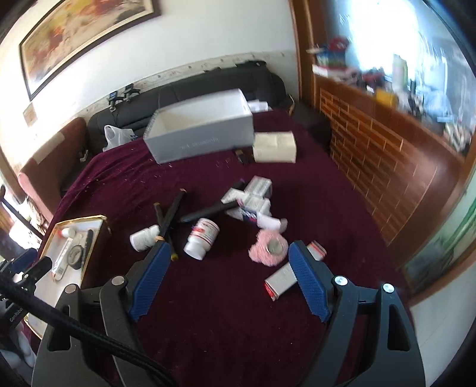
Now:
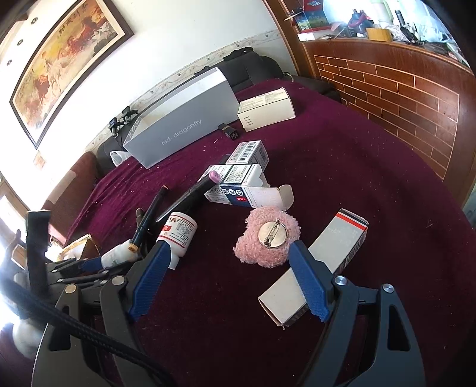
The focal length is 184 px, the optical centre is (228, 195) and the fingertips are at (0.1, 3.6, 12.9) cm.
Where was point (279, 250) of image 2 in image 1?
[277, 257]
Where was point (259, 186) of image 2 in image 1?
[268, 215]
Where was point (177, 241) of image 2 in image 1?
[207, 240]
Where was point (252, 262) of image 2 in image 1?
[259, 261]
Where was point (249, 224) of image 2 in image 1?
[260, 238]
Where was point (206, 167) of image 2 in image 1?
[225, 186]
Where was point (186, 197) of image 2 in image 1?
[216, 210]
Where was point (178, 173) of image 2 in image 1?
[193, 179]
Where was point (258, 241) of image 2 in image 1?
[266, 250]
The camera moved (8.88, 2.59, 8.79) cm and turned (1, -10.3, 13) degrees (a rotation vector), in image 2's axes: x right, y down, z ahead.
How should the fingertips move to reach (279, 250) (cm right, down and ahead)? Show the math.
Same point in image 1: (277, 257)
Lens distortion: too large to triangulate
Estimated depth ≈ 13.5 cm
Right of the camera ≈ 4.0 cm
Down from the camera ≈ 4.3 cm
Offset = (right, down, depth) - fingertips = (4.0, 4.3, 13.5) - (0.1, 3.6, 12.9) = (3.9, 0.7, 0.6) cm
Between the fingers? maybe
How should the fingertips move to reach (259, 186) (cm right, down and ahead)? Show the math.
Same point in image 1: (268, 215)
Lens distortion: small
Without the rotation = (268, 215) rotated by (-1, 10.3, -13) degrees = (308, 206)
Shift in x = 308 - 259 = 49 px
Pixels from centre = 308 - 228 = 80 px
Depth = (focal length * move right - pixels from centre * move ahead) / shift = (184 * 8.88 - 80 * 8.79) / 49 = (1633.92 - 703.2) / 49 = 930.72 / 49 = 19.0 cm
Right of the camera = (x - centre x) * depth / focal length = (259 - 228) * 19.0 / 184 = 3.2 cm
Down from the camera = (y - centre y) * depth / focal length = (186 - 195) * 19.0 / 184 = -0.9 cm
Offset = (right, down, depth) - fingertips = (3.2, -0.9, 19.0) - (0.1, 3.6, 12.9) = (3.1, -4.5, 6.1) cm
Between the fingers? no
